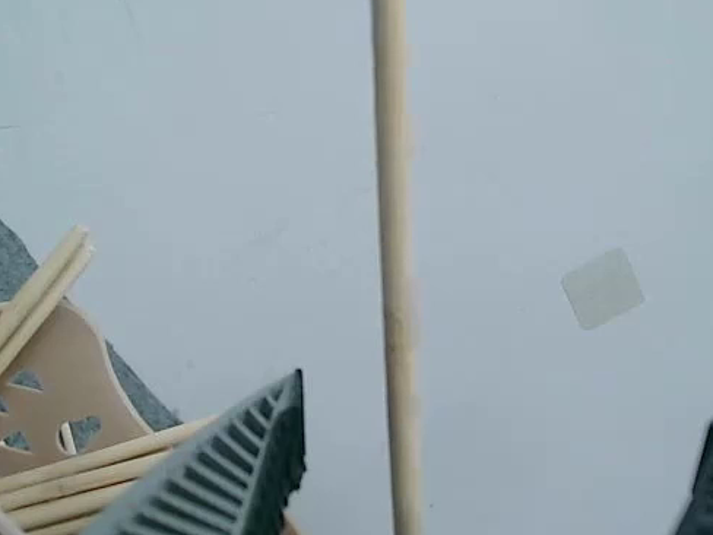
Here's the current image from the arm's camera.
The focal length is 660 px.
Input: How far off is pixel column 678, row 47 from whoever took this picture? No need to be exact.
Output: The depth is 58 cm.
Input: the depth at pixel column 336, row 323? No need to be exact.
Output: That's 61 cm.
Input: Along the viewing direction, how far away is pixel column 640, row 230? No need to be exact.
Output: 61 cm from the camera.
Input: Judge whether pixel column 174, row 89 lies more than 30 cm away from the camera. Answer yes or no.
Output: yes
